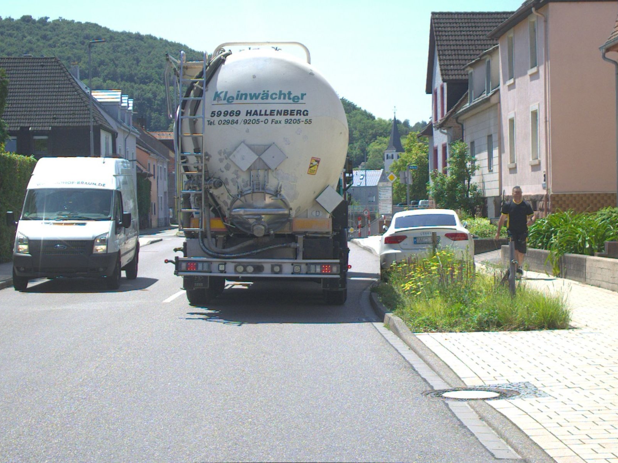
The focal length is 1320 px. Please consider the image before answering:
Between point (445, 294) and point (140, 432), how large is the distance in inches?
364

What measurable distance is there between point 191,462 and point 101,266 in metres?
17.1

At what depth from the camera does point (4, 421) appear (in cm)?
936

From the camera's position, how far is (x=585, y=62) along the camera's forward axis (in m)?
39.1

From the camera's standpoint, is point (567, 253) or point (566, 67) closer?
point (567, 253)

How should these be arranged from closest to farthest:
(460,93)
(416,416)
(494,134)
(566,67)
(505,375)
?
(416,416)
(505,375)
(566,67)
(494,134)
(460,93)

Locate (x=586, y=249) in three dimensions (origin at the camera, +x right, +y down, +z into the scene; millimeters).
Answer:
(5200, 343, 24882)

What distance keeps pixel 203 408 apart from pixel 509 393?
2.57 metres

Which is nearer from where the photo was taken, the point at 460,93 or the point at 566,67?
the point at 566,67

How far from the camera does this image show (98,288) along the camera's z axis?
81.4ft

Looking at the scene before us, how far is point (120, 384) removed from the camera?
1137cm

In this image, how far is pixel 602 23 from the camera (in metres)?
39.1

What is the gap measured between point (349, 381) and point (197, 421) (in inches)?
101

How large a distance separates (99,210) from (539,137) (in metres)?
20.3

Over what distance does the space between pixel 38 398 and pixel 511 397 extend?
3.79 meters

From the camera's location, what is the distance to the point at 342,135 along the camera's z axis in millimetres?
18362

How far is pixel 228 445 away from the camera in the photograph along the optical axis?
27.7ft

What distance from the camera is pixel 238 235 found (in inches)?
731

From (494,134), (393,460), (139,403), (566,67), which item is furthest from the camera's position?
(494,134)

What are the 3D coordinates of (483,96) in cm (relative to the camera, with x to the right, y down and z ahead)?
(712, -548, 5424)

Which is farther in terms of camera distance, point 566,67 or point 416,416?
point 566,67

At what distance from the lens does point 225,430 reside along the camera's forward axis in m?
9.00

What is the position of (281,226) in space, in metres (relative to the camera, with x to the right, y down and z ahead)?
(-0.38, -0.07, 18.26)
